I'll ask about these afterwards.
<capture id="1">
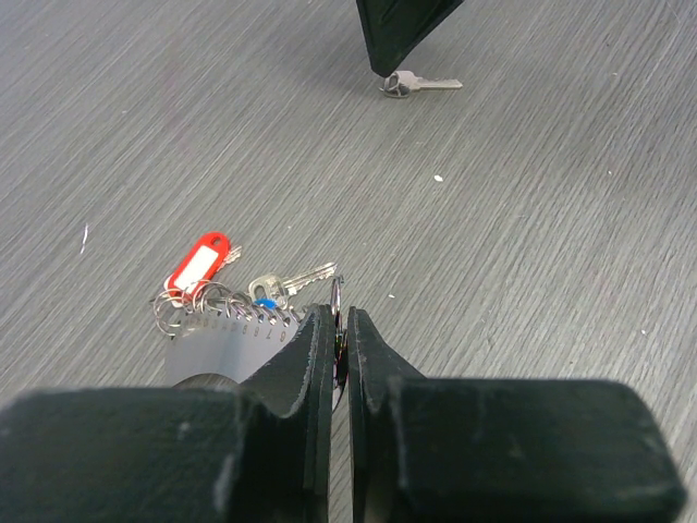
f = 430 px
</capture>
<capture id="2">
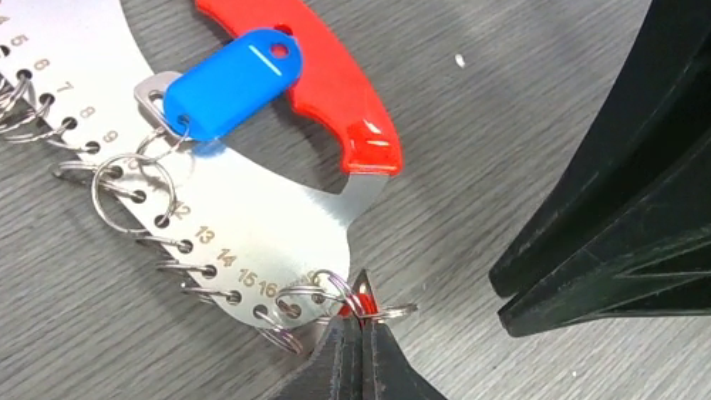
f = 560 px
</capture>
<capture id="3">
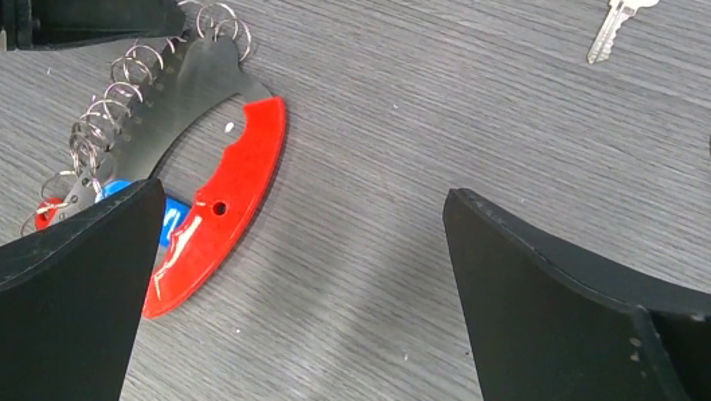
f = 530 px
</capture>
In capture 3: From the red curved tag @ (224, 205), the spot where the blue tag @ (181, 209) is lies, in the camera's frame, 0.02 metres left, 0.00 metres down and 0.01 metres forward.
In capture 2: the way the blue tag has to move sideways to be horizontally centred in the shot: right.
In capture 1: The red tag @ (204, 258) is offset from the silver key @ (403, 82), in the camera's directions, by 0.13 metres left, 0.12 metres down and 0.03 metres back.
